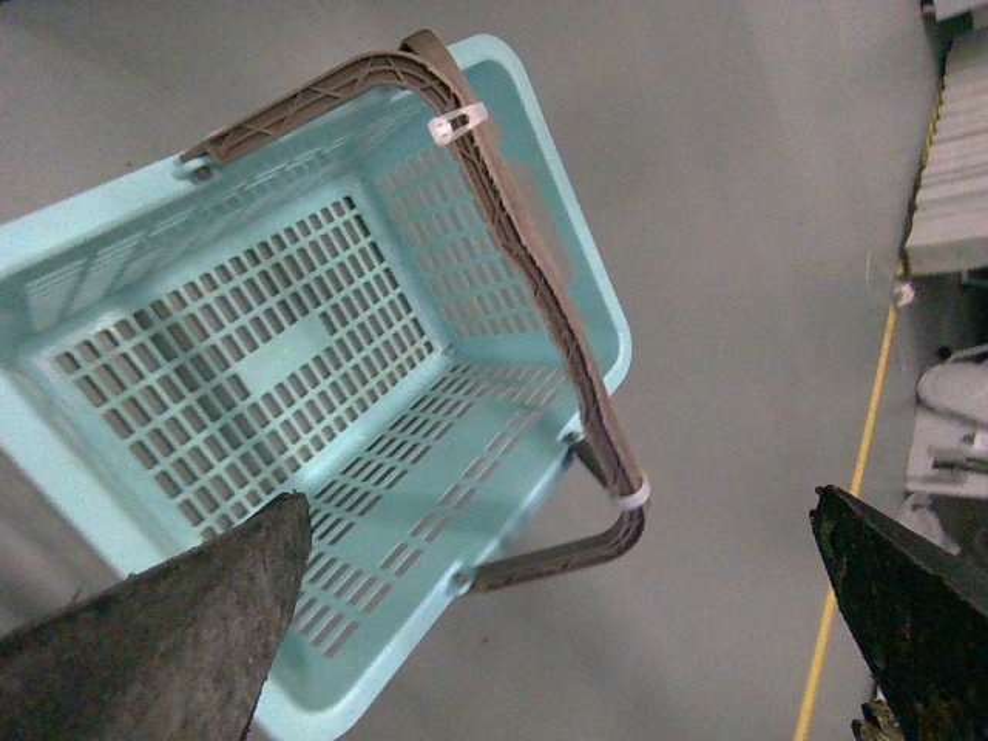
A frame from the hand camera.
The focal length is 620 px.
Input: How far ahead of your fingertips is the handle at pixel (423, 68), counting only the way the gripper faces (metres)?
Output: 0.189 m
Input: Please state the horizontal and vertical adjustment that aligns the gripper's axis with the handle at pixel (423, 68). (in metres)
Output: left: 0.037 m, up: 0.052 m
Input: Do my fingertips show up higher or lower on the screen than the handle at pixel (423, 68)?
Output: lower
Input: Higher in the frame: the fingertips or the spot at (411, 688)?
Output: the fingertips
